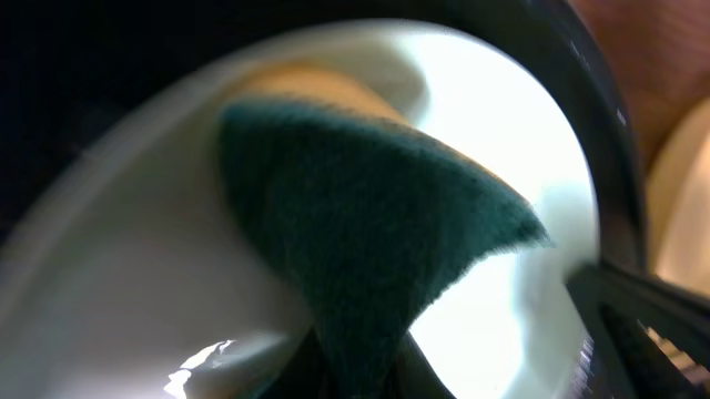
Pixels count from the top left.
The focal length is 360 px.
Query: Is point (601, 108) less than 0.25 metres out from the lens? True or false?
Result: true
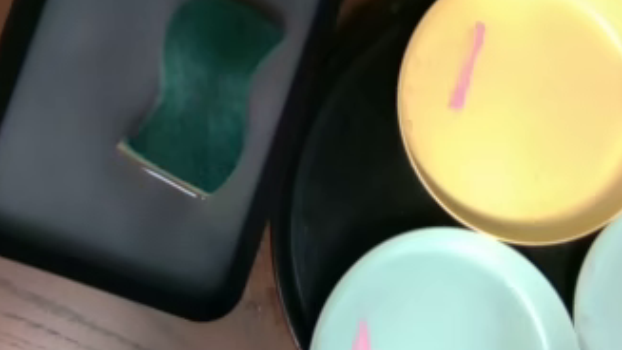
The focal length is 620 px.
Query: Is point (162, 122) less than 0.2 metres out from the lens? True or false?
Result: false
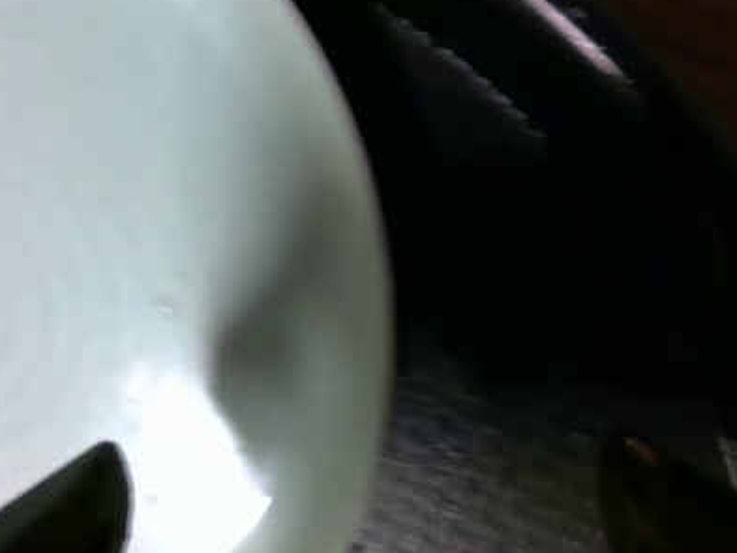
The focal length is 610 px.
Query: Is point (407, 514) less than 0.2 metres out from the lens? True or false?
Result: true
